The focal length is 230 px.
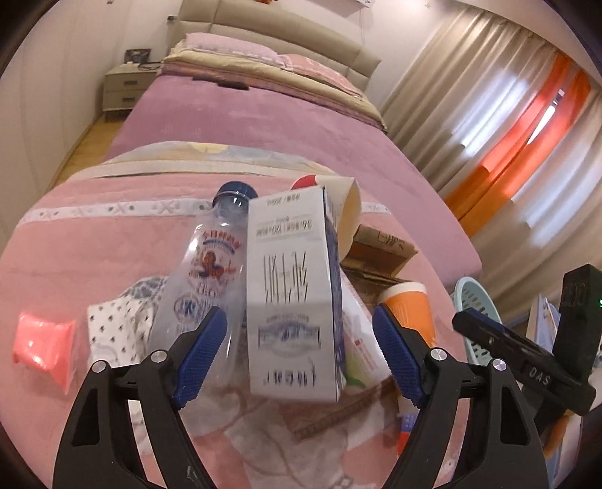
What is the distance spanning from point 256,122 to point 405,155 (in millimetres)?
1856

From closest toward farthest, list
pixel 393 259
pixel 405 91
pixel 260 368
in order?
pixel 260 368 → pixel 393 259 → pixel 405 91

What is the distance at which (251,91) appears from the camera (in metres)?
1.061

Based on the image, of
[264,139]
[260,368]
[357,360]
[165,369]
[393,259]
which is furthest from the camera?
[264,139]

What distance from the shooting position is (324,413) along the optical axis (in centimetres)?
15.2

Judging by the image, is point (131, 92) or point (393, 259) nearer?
point (393, 259)

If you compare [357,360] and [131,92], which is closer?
[357,360]

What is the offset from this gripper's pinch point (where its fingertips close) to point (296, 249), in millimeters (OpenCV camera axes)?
(-3, -34, 1)

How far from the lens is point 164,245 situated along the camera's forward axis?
17.3 cm

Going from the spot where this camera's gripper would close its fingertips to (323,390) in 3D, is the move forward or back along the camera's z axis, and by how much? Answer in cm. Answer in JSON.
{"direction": "back", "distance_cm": 2.4}

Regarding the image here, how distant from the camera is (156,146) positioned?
23.9 cm

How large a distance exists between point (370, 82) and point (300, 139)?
1959 millimetres

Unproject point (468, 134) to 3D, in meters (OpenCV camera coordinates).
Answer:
(1.476, -1.014, 1.466)

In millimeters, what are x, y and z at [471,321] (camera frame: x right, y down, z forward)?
(128, 55, 134)

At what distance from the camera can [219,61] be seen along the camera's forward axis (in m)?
0.956

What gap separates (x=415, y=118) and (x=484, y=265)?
5.232 ft

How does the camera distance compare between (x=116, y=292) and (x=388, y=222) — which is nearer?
(x=116, y=292)

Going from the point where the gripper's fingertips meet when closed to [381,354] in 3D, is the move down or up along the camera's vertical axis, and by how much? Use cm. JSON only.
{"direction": "down", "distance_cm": 3.9}

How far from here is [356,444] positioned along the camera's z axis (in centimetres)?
14.2

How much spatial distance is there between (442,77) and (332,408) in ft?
8.876

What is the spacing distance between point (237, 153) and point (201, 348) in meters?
0.274

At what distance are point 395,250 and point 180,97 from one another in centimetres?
103.2

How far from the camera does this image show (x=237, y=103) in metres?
0.884

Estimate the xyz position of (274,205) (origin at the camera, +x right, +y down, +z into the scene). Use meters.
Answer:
(-0.017, -0.027, 0.143)

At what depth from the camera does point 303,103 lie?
126.8cm

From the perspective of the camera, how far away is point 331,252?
0.128 metres

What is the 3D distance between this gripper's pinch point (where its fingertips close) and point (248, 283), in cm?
3.5
